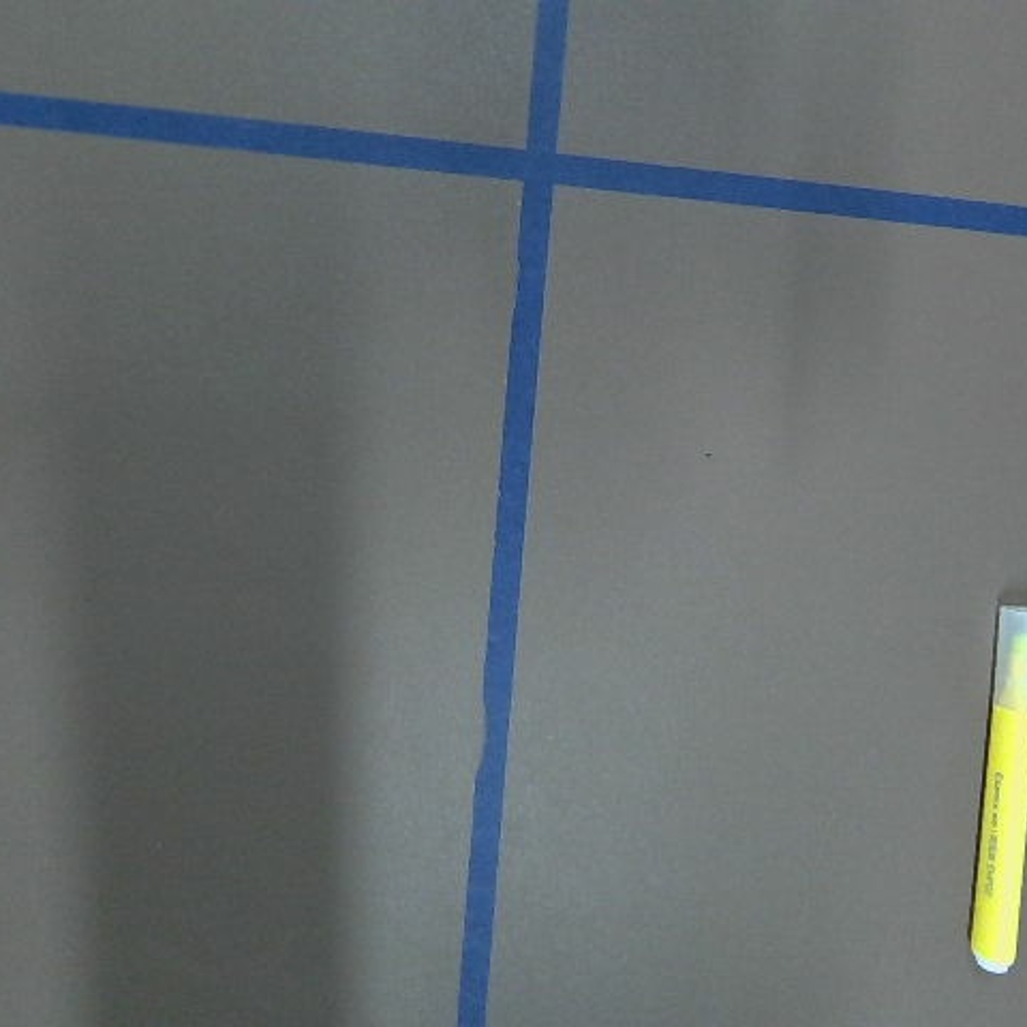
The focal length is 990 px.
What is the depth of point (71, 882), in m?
0.34
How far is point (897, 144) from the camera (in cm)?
33.9
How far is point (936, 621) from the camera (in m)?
0.36
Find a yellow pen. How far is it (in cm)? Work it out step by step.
Location: (1008, 792)
Opposite edges: (991, 971), (1022, 607)
Apparent size = sqrt((1022 - 991)**2 + (971 - 607)**2) = 365 px
Physical size ~ 13.7 cm
Distance from the camera = focal length * physical size / apparent size = 990 * 13.7 / 365 = 37.2 cm
